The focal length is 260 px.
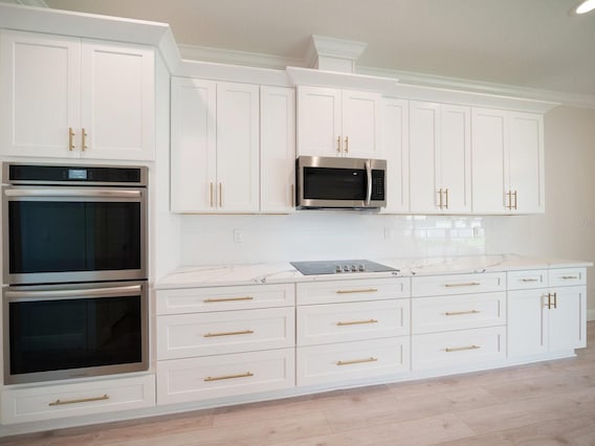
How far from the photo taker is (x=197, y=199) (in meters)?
1.97

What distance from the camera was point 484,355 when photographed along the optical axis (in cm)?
223

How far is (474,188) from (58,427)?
3.74 metres

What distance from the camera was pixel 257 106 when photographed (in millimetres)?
2050

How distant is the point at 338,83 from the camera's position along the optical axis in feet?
7.00

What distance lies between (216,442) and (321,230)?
1.76 metres

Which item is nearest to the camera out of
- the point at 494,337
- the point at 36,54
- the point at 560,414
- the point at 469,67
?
the point at 36,54

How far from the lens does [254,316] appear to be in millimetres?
1753

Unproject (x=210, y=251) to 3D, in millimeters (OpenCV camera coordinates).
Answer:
(-807, 264, 2318)

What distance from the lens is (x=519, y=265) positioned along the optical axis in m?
2.39

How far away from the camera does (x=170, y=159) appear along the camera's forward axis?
188 cm

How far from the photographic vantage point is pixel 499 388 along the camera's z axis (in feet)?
6.76

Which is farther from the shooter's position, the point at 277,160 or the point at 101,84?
the point at 277,160

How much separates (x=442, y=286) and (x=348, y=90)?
178cm

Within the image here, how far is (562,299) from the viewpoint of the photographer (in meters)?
2.46

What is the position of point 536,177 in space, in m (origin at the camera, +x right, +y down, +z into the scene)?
(2.46, -0.47, 2.80)

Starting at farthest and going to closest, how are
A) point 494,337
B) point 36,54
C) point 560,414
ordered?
1. point 494,337
2. point 560,414
3. point 36,54

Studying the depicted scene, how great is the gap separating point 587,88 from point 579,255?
2.03 meters

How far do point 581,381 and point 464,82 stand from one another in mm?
2978

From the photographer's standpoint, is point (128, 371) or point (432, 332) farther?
point (432, 332)

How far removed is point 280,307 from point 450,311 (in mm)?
1415

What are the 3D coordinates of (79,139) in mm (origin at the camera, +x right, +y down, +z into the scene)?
(-1300, -494, 1464)
